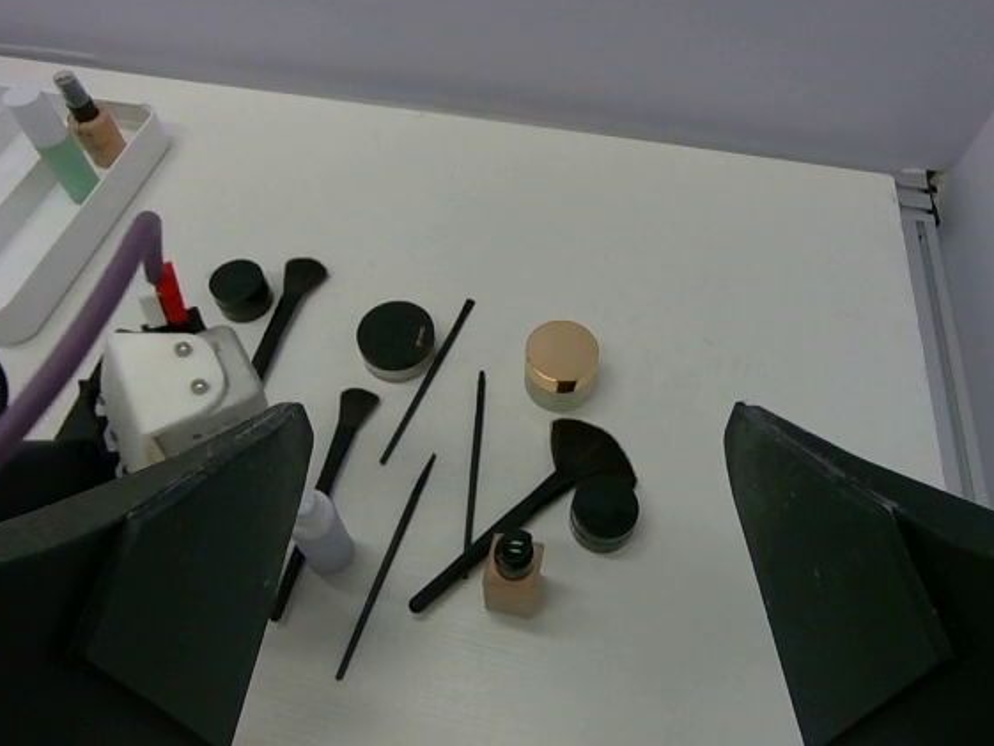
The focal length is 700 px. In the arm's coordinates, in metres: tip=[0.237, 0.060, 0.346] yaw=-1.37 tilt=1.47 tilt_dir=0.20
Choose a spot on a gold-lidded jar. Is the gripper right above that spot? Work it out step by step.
Gold-lidded jar: pixel (562, 360)
Going straight down, the gripper lands at: (515, 671)
Gap right in the image ≈ 0.034 m
Gap up in the image ≈ 0.201 m
Image right, in the arm's axes = (cos(yaw), sin(yaw)) = (cos(-1.37), sin(-1.37)) = (0.199, -0.980)
Image up, in the arm's axes = (-sin(yaw), cos(yaw)) = (0.980, 0.199)
Move = gap right × image right + gap up × image up = 0.034 × (0.199, -0.980) + 0.201 × (0.980, 0.199) = (0.204, 0.007) m
Target = tip + move = (0.237, 0.060) + (0.204, 0.007) = (0.441, 0.067) m
Distance to move = √(0.204² + 0.007²) = 0.204 m
Lined up (within 0.02 m)? 0.204 ≥ 0.02, so no
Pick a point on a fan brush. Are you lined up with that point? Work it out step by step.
Fan brush: pixel (582, 459)
Going straight down, the gripper lands at: (515, 671)
Gap right in the image ≈ 0.048 m
Gap up in the image ≈ 0.140 m
Image right, in the arm's axes = (cos(yaw), sin(yaw)) = (cos(-1.37), sin(-1.37)) = (0.199, -0.980)
Image up, in the arm's axes = (-sin(yaw), cos(yaw)) = (0.980, 0.199)
Move = gap right × image right + gap up × image up = 0.048 × (0.199, -0.980) + 0.140 × (0.980, 0.199) = (0.147, -0.019) m
Target = tip + move = (0.237, 0.060) + (0.147, -0.019) = (0.384, 0.041) m
Distance to move = √(0.147² + (-0.019)²) = 0.148 m
Lined up (within 0.02 m)? 0.148 ≥ 0.02, so no
